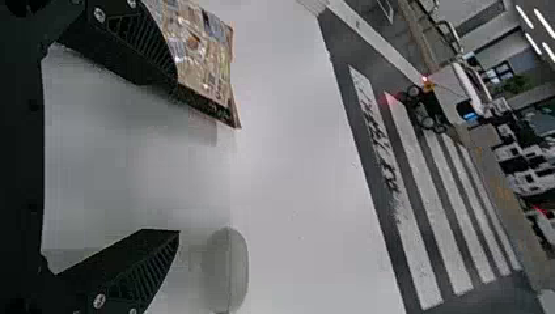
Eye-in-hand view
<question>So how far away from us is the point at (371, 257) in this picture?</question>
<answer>Maybe 0.470m.</answer>
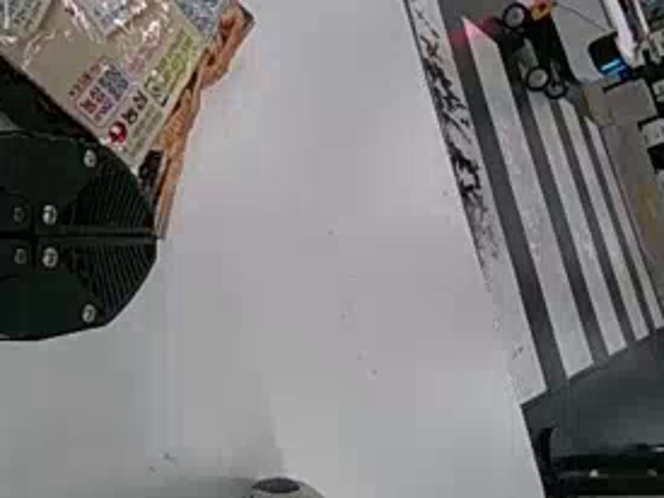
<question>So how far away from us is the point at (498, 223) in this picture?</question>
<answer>Maybe 2.722m.</answer>
